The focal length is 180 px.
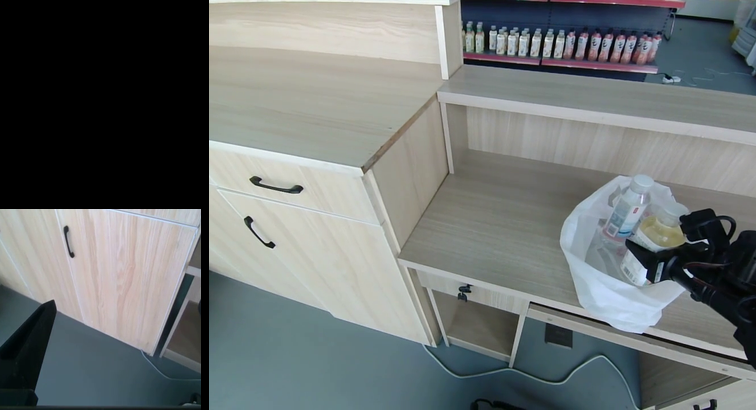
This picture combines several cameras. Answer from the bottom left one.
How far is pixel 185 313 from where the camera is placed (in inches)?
42.66

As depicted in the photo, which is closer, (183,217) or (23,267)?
(183,217)

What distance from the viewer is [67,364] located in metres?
1.088

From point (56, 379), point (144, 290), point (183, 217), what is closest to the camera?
point (183, 217)

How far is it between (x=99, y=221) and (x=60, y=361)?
32.22 inches

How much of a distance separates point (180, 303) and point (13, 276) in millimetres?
958

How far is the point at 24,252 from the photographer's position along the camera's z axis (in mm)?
896

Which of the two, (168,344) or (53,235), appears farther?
(168,344)

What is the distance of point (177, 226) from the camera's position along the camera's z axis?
454mm

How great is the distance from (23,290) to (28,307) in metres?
0.176

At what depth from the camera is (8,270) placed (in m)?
1.132

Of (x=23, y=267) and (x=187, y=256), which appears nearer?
(x=187, y=256)

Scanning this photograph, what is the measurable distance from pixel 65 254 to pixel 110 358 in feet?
2.125

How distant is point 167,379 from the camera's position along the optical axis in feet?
3.285

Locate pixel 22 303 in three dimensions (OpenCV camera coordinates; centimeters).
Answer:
(-56.9, -4.2, 139.2)

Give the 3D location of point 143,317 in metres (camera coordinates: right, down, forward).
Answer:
(0.185, 0.036, 0.791)

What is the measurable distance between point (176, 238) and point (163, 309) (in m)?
0.289

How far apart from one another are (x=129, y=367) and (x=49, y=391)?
452 mm

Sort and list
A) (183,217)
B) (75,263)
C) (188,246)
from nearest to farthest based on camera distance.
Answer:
(183,217)
(188,246)
(75,263)

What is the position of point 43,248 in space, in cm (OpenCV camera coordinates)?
(-23.5, -25.5, 79.0)

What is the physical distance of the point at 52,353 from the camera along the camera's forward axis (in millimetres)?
1134

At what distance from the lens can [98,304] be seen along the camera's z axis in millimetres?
885

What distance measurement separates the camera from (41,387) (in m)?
1.016
